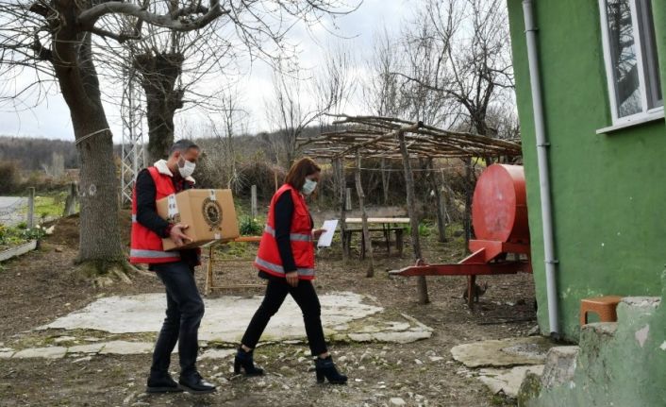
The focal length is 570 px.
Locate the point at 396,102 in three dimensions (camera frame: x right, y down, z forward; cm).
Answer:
(243, -385, 2170)

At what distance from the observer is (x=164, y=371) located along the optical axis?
14.0 ft

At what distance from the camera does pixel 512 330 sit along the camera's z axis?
21.1ft

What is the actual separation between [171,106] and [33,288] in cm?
580

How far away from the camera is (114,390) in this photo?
4438mm

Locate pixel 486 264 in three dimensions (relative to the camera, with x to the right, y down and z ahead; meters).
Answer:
(1.99, 0.80, 7.39)

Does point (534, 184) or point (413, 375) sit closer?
point (413, 375)

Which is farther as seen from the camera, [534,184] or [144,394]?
[534,184]

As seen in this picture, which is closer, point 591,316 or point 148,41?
point 591,316

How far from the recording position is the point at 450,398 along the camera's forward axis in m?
4.25

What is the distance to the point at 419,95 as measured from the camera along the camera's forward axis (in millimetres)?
20188

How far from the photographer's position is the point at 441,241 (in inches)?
635

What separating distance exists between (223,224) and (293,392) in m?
1.41

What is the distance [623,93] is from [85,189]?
8.74 meters

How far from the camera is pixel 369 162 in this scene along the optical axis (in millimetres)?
22469

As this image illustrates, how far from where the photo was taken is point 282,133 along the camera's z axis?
2367cm

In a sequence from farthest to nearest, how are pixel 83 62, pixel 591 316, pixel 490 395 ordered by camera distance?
pixel 83 62
pixel 591 316
pixel 490 395

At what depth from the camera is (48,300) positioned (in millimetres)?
8633

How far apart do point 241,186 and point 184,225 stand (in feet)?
69.8

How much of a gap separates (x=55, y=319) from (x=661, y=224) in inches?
268

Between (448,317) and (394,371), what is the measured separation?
251 cm

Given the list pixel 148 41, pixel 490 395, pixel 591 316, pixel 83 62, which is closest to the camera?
pixel 490 395

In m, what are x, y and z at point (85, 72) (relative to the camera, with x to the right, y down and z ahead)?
(-4.50, -2.38, 10.32)
